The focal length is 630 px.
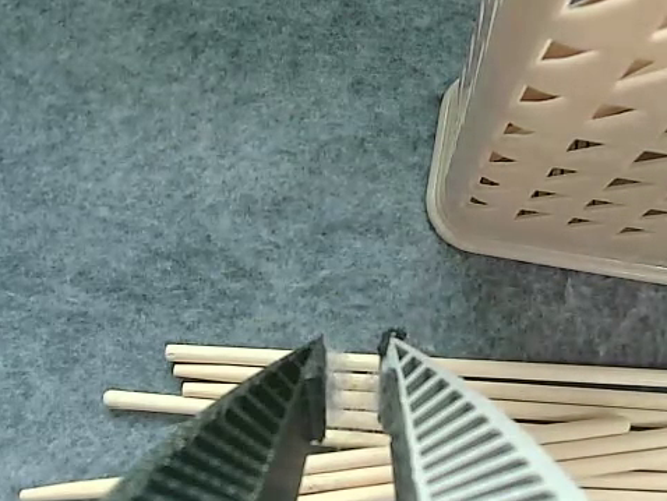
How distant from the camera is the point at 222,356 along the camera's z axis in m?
0.207

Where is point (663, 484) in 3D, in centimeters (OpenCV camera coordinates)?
(10.0, 7.1, 18.8)

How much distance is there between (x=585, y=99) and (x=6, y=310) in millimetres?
194

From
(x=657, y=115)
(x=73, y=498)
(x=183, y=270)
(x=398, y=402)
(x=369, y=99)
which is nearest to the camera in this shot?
(x=398, y=402)

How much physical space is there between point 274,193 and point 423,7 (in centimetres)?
10.1

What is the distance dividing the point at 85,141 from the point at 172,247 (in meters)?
0.056

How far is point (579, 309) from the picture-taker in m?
0.216

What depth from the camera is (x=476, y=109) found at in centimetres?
15.4

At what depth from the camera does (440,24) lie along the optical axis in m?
0.256

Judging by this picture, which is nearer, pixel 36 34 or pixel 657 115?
pixel 657 115

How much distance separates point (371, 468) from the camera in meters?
0.194

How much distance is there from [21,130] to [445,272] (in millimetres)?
168

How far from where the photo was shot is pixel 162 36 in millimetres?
256

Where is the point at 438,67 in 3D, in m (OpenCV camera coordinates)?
(0.041, -0.072, 0.250)

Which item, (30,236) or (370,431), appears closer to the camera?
(370,431)

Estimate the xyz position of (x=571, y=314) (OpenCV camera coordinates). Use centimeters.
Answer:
(8.2, 2.2, 21.6)

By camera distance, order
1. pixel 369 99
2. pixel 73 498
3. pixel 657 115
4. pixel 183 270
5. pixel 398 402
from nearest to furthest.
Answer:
1. pixel 398 402
2. pixel 657 115
3. pixel 73 498
4. pixel 183 270
5. pixel 369 99

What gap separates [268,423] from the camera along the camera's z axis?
0.361 feet

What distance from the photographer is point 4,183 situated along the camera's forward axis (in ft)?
0.774

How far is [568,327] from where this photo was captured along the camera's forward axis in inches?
8.45

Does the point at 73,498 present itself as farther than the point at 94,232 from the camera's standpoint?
No

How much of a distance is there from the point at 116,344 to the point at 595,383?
16.0 cm

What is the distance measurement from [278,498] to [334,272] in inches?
4.90
